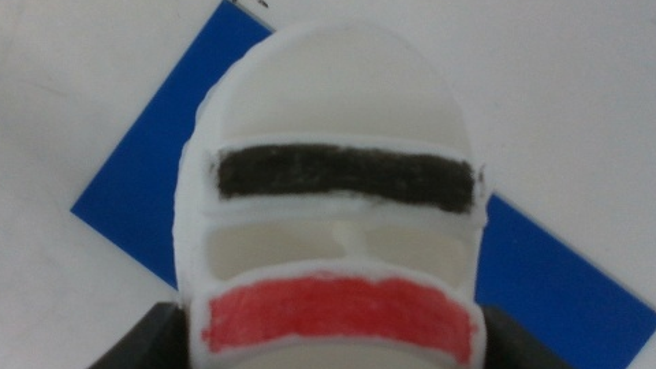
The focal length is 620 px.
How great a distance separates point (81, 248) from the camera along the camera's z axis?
0.24 metres

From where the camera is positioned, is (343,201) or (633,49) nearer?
(343,201)

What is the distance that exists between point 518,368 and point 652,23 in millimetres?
186

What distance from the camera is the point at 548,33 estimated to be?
0.767 ft

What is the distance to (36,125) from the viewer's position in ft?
0.79

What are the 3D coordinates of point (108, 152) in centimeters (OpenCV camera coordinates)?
(-8.6, -1.3, 23.9)

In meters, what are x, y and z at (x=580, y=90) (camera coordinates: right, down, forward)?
(0.092, -0.034, 0.233)

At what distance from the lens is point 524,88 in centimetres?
23.4

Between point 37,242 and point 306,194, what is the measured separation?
0.596 ft

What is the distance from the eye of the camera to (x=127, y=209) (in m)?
0.24

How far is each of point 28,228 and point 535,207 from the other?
0.20m

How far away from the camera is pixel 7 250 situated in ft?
0.79

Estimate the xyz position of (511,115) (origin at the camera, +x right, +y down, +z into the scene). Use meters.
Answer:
(0.068, -0.026, 0.234)

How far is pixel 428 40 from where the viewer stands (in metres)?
0.23

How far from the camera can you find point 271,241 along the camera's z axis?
0.10m

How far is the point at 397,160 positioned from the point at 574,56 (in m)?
0.16

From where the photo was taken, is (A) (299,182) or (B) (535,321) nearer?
(A) (299,182)

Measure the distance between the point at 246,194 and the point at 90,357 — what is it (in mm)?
175

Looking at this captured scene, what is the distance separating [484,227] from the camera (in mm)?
232

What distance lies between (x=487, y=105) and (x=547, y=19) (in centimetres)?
3.8

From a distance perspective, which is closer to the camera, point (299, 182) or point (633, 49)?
point (299, 182)
